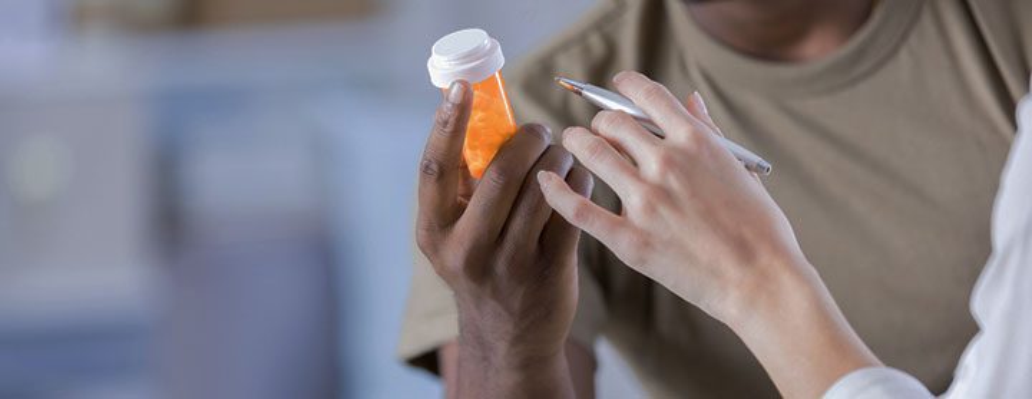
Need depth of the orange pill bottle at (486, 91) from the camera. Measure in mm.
1273 mm
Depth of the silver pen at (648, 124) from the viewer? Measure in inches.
48.4 in
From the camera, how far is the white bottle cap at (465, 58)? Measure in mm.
1247 mm
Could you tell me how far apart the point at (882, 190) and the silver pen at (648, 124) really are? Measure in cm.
40.1 cm
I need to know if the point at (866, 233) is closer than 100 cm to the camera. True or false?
false
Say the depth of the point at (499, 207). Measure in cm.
131.1 cm
